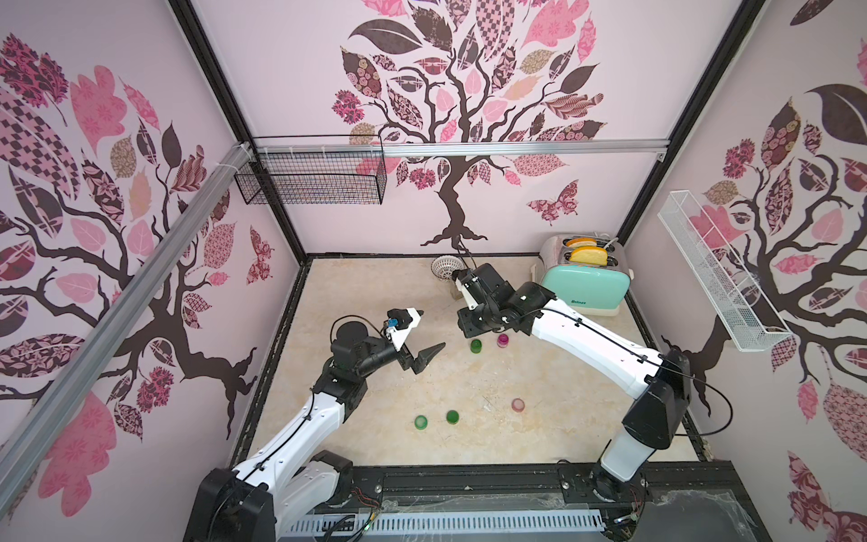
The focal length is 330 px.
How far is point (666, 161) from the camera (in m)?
0.958
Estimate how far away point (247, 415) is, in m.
0.914
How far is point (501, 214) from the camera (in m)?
1.158
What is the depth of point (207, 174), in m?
0.779
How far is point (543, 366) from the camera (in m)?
0.947
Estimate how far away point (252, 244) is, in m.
0.969
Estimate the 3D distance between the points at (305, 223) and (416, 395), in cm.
81.8
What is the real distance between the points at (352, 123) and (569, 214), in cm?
76.2
